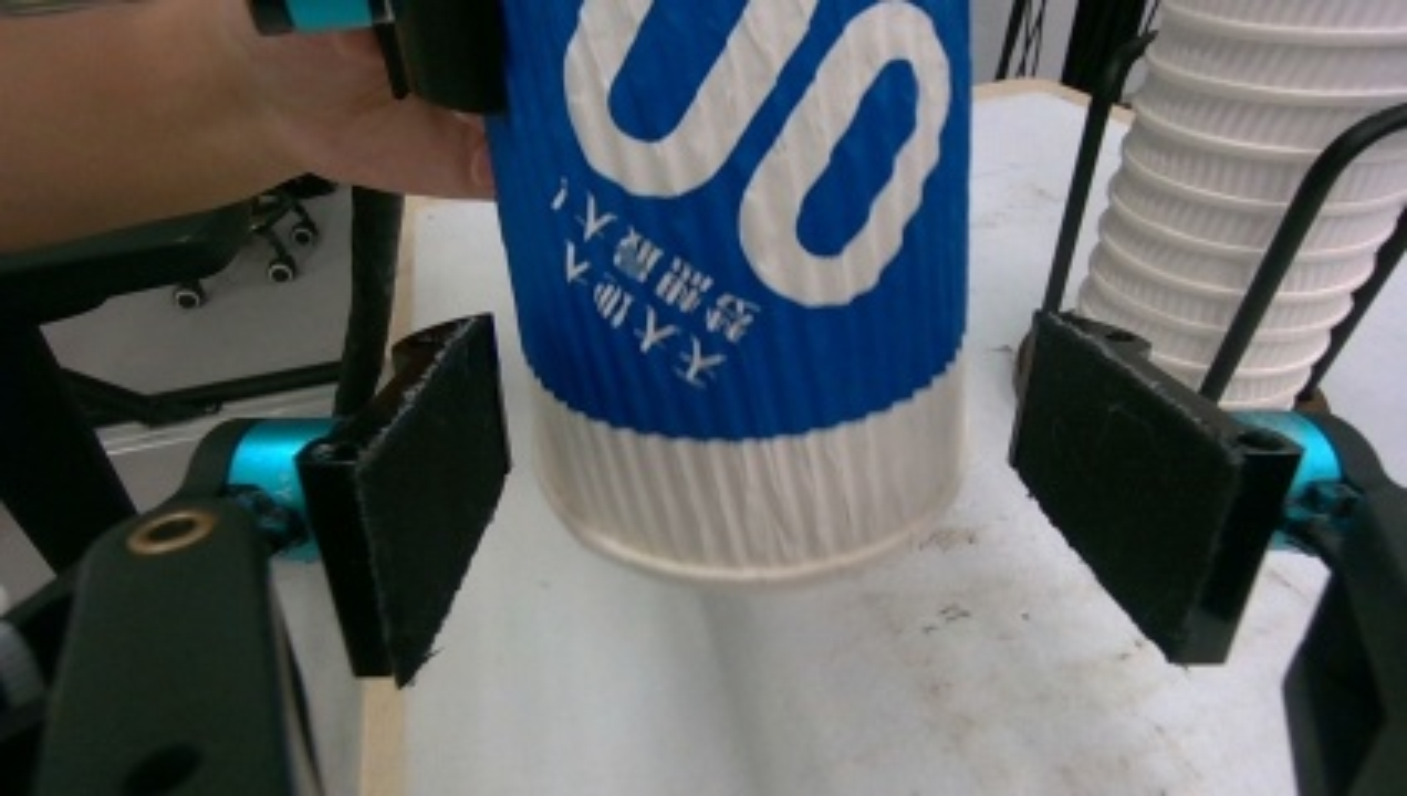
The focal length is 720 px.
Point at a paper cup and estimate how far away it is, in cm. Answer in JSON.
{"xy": [731, 144], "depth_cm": 7.3}
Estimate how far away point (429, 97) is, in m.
0.082
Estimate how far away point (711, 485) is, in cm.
9.0
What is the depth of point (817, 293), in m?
0.080
